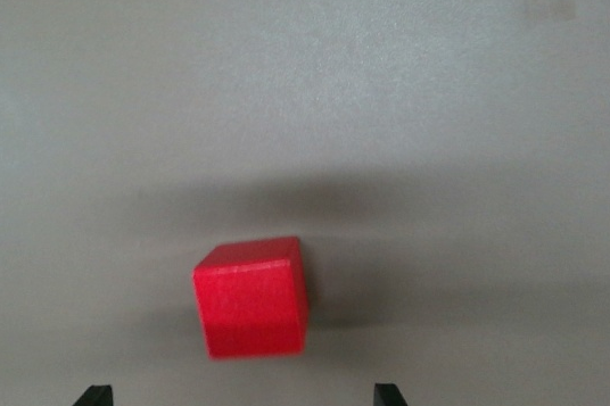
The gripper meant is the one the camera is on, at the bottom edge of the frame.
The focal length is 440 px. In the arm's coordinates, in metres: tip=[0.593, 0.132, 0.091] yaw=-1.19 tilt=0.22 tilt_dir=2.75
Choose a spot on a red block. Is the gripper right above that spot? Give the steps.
Red block: at (249, 282)
Going straight down, the gripper lands at: (265, 334)
Offset right in the image ≈ -0.007 m
Offset up in the image ≈ 0.026 m
Image right, in the arm's axes = (cos(yaw), sin(yaw)) = (cos(-1.19), sin(-1.19)) = (0.372, -0.928)
Image up, in the arm's axes = (-sin(yaw), cos(yaw)) = (0.928, 0.372)
Move = offset right * image right + offset up * image up = -0.007 * (0.372, -0.928) + 0.026 * (0.928, 0.372) = (0.022, 0.016) m
Target = tip + move = (0.593, 0.132) + (0.022, 0.016) = (0.615, 0.148) m
Length of the move = sqrt(0.022^2 + 0.016^2) = 0.027 m
Lined up (within 0.02 m)? 0.027 >= 0.02, so no
